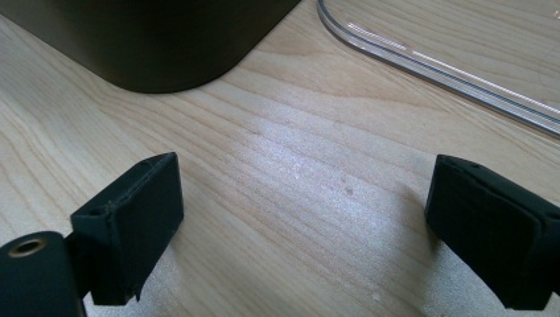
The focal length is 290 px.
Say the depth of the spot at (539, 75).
12.6 cm.
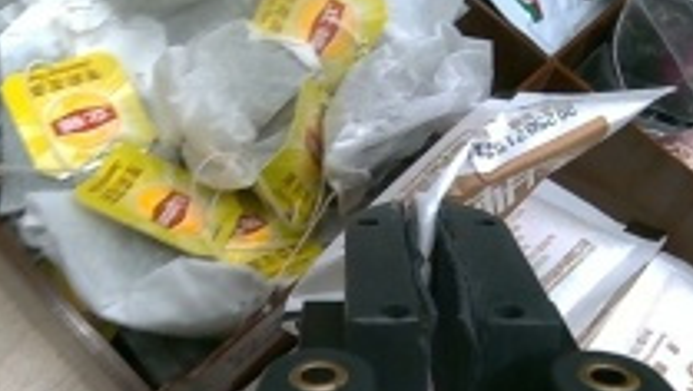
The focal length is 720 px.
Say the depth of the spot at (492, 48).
17.1 cm.
